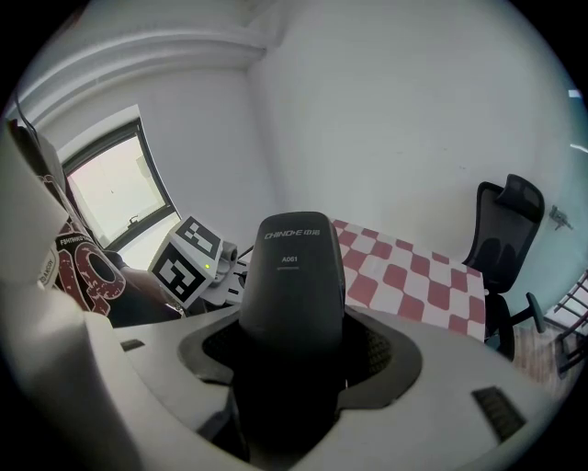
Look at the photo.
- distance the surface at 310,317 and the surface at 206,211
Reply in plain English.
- Straight-line distance, the surface at 310,317 to the surface at 206,211: 133.8 cm.
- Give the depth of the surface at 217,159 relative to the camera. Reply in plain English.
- The surface at 217,159 appears at a camera distance of 103.6 cm.
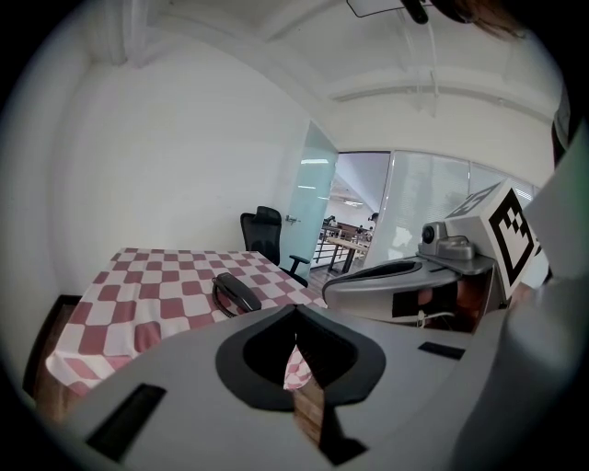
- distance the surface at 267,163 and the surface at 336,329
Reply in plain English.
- Straight-line distance, the surface at 267,163 to the surface at 336,329: 163.5 cm.
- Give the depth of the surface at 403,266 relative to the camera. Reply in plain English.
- The surface at 403,266 appears at a camera distance of 11.5 cm.
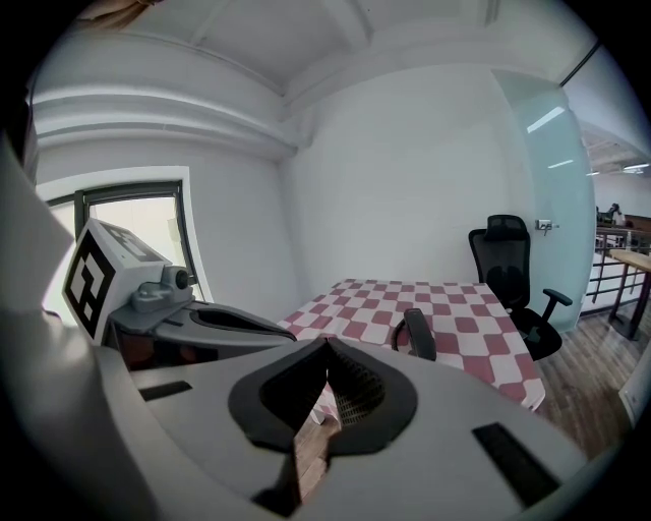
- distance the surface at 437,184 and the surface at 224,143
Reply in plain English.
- Straight-line distance, the surface at 437,184 to the surface at 224,143: 182.2 cm.
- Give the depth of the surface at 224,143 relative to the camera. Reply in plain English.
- The surface at 224,143 appears at a camera distance of 101.1 cm.
